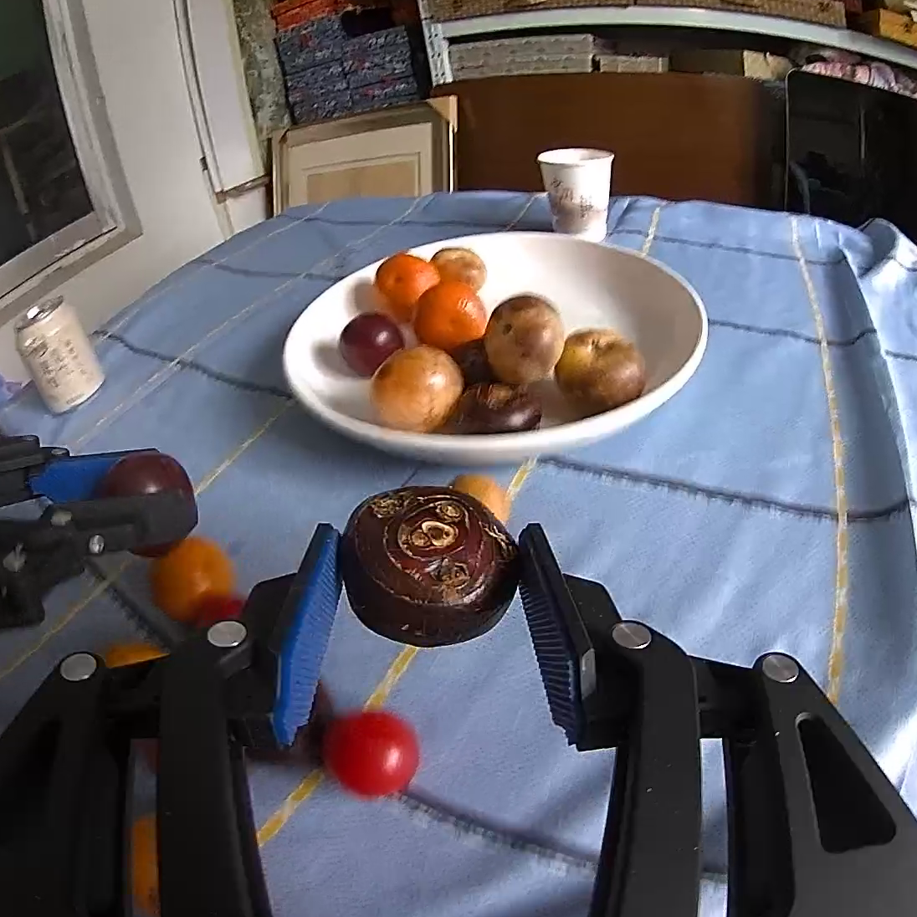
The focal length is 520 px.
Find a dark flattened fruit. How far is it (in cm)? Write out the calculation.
Pixel: (428, 563)
Endpoints: (344, 567), (517, 567)
Span in pixels = 517 - 344 = 173 px
Physical span ≈ 3.9 cm
Depth = focal length * physical span / span in pixels = 520 * 3.9 / 173 = 11.7 cm
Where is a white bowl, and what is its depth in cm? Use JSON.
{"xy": [670, 304], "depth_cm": 29.9}
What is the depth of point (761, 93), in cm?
84.0
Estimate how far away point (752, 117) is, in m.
0.88
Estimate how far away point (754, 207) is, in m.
1.00
